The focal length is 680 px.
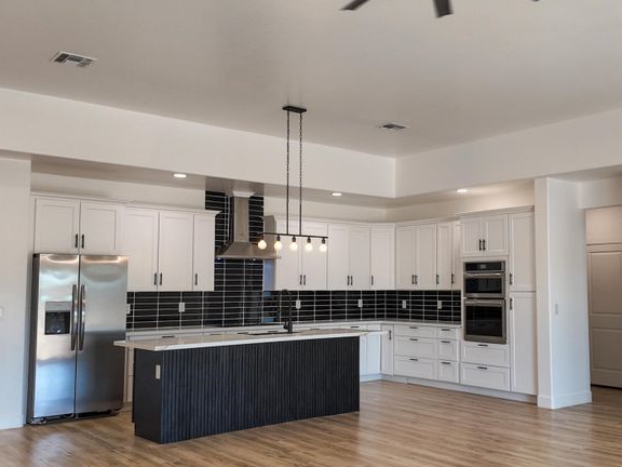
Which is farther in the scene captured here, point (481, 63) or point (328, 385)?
point (328, 385)

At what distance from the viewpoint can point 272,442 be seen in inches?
230

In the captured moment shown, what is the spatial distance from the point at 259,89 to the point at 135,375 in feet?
9.37

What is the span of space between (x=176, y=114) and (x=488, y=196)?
4.26 m

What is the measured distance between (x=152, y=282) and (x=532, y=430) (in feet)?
14.7

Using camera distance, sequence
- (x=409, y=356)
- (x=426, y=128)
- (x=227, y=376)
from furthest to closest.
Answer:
1. (x=409, y=356)
2. (x=426, y=128)
3. (x=227, y=376)

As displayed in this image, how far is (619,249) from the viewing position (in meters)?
8.76

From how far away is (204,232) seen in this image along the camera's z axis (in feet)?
27.8

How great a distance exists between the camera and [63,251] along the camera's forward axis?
7384 mm

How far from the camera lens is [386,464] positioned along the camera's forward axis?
5.01 metres

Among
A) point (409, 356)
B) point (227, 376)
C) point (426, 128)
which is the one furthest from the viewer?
point (409, 356)

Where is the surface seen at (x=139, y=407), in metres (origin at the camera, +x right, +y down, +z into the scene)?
(-1.51, 1.56, 6.33)

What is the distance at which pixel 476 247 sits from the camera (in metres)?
8.28

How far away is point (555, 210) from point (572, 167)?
665 millimetres

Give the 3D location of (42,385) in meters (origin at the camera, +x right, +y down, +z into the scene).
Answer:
(-2.57, 1.47, 6.94)

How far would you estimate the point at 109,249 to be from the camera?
766 centimetres

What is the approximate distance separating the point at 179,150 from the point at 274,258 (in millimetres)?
2197

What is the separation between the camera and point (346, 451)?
5.46 meters

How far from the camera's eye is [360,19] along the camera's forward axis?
4.56m

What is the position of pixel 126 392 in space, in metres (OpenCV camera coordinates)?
(-2.00, 1.75, 7.77)

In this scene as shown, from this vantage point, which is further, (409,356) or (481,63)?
(409,356)

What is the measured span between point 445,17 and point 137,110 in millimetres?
3673

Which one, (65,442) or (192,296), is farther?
(192,296)
